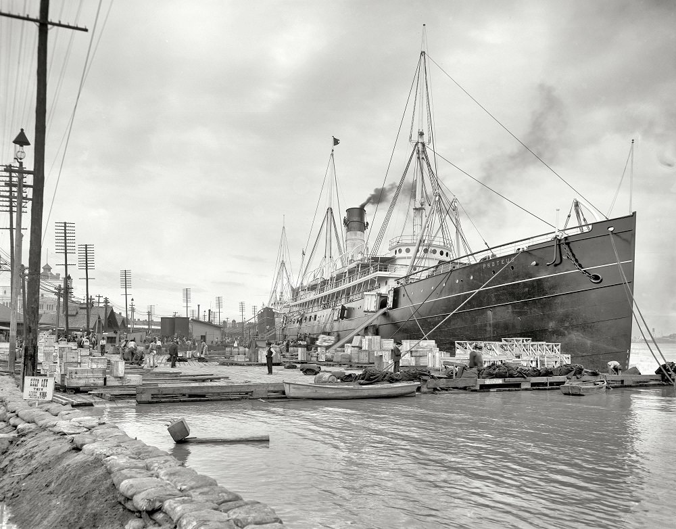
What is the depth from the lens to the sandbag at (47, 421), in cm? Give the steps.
Opposite edges: (35, 420), (59, 420)
True size across the view ~ 40.3 cm
Size in pixels = 59 - 35 = 24 px
Focal length ~ 530 px
Distance = focal length * true size / size in pixels = 530 * 40.3 / 24 = 890.0 cm
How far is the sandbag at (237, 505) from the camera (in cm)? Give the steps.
Opposite edges: (220, 510), (257, 500)
True size across the view ~ 33.3 cm
Size in pixels = sqrt((257 - 220)**2 + (510 - 500)**2) = 38 px
Distance = focal length * true size / size in pixels = 530 * 33.3 / 38 = 464.4 cm
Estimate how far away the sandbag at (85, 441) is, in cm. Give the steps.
Opposite edges: (74, 444), (92, 434)
True size across the view ~ 28.1 cm
Size in pixels = sqrt((92 - 74)**2 + (444 - 434)**2) = 21 px
Distance = focal length * true size / size in pixels = 530 * 28.1 / 21 = 709.2 cm
